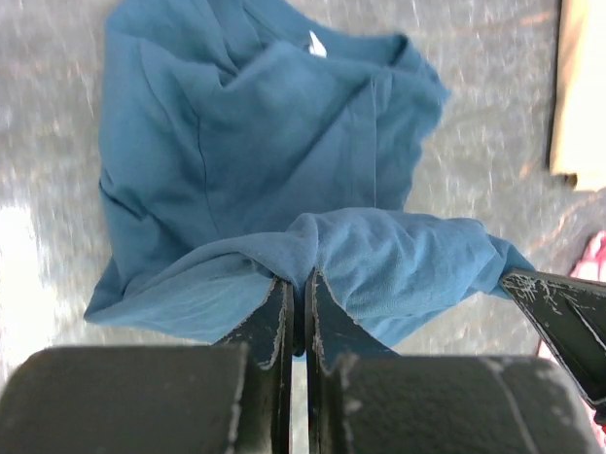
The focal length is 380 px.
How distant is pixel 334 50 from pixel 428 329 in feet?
0.98

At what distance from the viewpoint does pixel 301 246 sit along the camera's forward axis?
15.0cm

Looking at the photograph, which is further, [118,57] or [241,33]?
[241,33]

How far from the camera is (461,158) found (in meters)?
0.41

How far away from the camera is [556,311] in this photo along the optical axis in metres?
0.22

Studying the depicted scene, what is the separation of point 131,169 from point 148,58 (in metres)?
0.07

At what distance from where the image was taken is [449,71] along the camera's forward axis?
1.263 ft

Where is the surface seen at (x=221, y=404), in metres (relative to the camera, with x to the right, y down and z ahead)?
(-0.007, 0.015, 0.032)

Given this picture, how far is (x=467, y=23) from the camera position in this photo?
389 mm

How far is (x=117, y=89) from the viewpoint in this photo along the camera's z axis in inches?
9.53

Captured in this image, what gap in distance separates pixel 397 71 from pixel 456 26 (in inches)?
4.46

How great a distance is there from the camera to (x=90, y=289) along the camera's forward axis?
0.855ft

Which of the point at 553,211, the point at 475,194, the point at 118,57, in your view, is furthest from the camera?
the point at 553,211

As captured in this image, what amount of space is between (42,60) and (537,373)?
29.5cm

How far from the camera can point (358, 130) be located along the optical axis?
32.4cm

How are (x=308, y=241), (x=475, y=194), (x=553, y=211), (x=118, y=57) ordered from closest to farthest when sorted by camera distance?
(x=308, y=241), (x=118, y=57), (x=475, y=194), (x=553, y=211)

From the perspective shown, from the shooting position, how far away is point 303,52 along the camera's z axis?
29.8 cm

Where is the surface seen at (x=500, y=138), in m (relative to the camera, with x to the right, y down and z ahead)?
(0.225, -0.101, 0.431)

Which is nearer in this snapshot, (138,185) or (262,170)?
(138,185)

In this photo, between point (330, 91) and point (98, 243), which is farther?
point (330, 91)

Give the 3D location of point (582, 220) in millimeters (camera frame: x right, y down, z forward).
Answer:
(393, -10, 529)

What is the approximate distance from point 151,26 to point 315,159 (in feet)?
0.49

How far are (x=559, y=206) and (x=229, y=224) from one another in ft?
1.48
